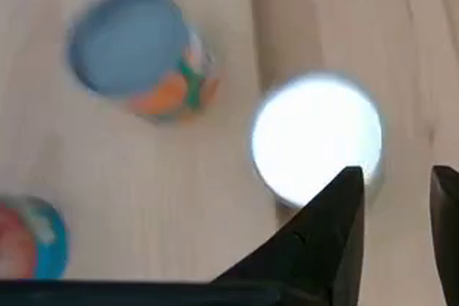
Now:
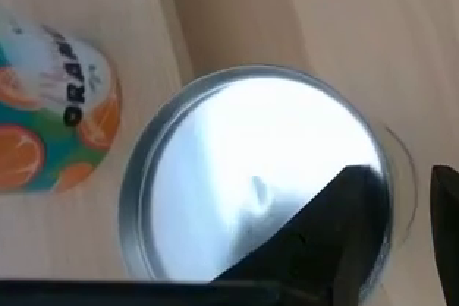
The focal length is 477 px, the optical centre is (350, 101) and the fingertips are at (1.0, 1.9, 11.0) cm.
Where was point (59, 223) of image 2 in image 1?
[166, 146]
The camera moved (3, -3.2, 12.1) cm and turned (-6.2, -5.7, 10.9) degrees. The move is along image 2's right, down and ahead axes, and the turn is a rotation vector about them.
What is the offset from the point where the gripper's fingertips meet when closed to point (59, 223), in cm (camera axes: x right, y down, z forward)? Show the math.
Match in image 1: (166, 146)
Lens distortion: small
With the camera's turn undone = (166, 146) rotated by (6.2, 5.7, -10.9) degrees = (226, 122)
Parallax in x = 226 - 59 = 167 px
Pixels from centre = 226 - 350 = -124 px
Depth = (focal length * move right - pixels from centre * move ahead) / parallax = (477 * 3 - (-124) * 12.1) / 167 = (1431 - (-1500.4)) / 167 = 2931.4 / 167 = 17.6 cm
Right of the camera = (x - centre x) * depth / focal length = (59 - 350) * 17.6 / 477 = -10.7 cm
Down from the camera = (y - centre y) * depth / focal length = (223 - 101) * 17.6 / 477 = 4.5 cm
Offset = (right, down, depth) - fingertips = (-10.7, 4.5, 17.6) - (1.0, 1.9, 11.0) = (-11.7, 2.6, 6.6) cm
Between the fingers? no
